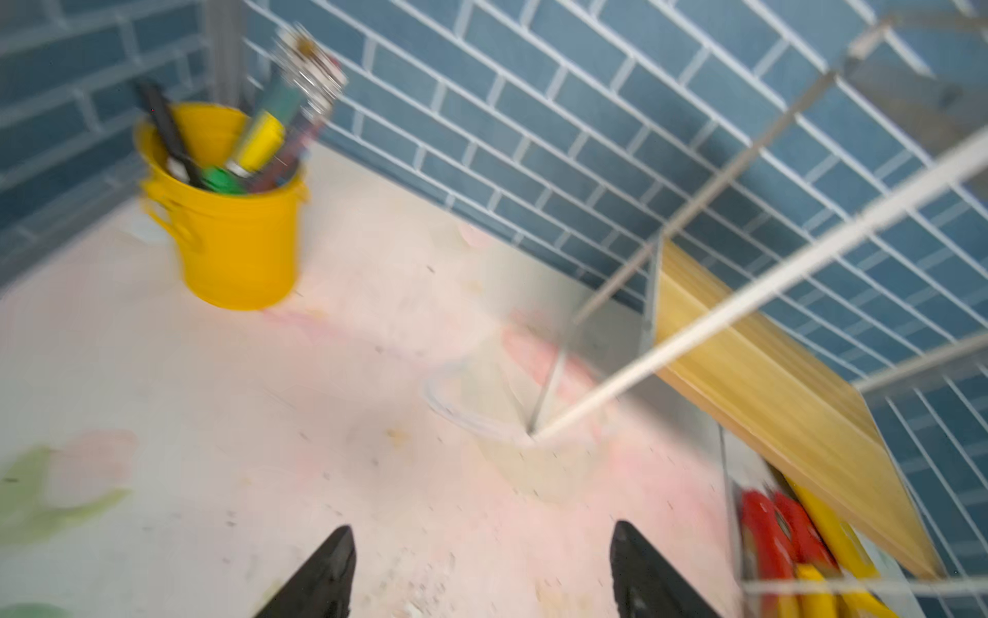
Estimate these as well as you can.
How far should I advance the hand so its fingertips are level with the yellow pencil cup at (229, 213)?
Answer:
7.2 in.
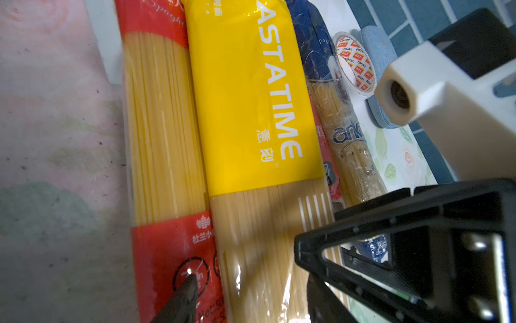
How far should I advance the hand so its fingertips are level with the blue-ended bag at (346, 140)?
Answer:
4.8 in.
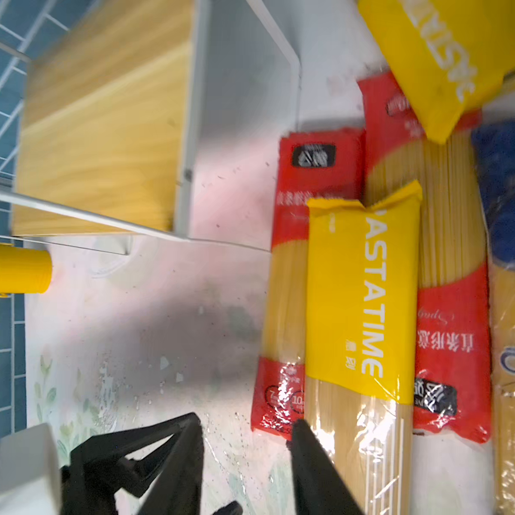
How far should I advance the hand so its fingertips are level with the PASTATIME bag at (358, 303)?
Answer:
5.3 in.
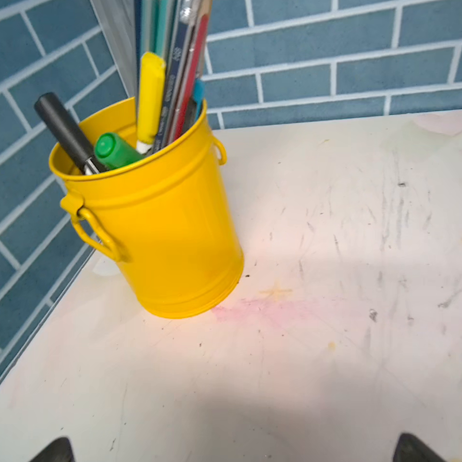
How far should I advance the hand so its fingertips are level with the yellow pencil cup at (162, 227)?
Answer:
4.3 in.
